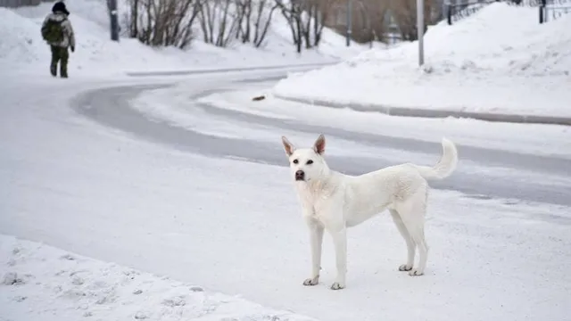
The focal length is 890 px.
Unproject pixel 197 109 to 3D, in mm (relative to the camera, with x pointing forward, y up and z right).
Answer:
(18516, 1066, -1826)

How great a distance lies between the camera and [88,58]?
105 ft

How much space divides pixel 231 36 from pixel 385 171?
43.8m

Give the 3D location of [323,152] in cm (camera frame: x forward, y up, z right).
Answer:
(616, 6, 26)

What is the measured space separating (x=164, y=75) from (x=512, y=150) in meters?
20.7

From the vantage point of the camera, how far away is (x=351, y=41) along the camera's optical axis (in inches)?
2904

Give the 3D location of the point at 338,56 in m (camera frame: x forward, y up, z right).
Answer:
(56.25, 6.56, 3.35)

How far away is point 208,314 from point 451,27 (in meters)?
25.9

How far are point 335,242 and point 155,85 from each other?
65.5 ft

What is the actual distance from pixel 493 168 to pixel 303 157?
566 centimetres

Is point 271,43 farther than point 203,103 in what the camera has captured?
Yes

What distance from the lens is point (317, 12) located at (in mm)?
55188

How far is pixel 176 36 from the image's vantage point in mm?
40438

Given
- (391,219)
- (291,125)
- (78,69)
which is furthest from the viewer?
(78,69)

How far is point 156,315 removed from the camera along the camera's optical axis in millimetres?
5539

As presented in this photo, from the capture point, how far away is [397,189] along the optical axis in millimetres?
6422

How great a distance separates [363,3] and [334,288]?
68.4 metres

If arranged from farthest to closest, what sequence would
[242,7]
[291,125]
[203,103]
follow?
[242,7]
[203,103]
[291,125]

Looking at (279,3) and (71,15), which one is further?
(279,3)

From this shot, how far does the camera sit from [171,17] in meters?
39.6

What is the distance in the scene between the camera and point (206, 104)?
19547mm

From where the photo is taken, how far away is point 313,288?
6.30 m

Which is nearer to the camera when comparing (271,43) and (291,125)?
(291,125)
